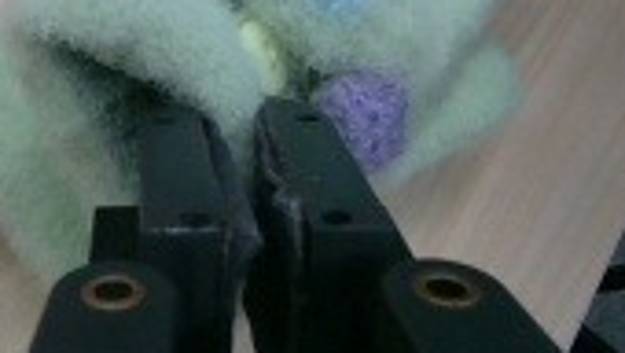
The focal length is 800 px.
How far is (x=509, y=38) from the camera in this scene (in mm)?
216

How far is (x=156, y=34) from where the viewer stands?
100mm

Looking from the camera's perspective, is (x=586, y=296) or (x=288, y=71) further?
(x=586, y=296)

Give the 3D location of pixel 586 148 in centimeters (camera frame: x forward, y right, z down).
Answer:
(21.1, 6.6, -0.7)

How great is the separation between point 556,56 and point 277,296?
0.158 metres

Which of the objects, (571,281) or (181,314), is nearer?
(181,314)

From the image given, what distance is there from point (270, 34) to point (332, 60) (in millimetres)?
11

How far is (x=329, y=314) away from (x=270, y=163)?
2.1 cm

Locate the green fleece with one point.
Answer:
(215, 16)

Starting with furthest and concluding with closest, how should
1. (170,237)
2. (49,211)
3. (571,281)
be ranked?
(571,281) > (49,211) > (170,237)

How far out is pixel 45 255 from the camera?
0.133 meters

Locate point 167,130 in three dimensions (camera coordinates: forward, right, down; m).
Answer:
(0.096, -0.018, -0.006)

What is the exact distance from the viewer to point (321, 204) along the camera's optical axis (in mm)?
82

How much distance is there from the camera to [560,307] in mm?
187

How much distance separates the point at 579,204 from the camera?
0.202 metres

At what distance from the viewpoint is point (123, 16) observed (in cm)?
10.3

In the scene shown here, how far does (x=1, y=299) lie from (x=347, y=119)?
0.067 metres

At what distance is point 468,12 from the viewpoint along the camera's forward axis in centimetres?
14.6
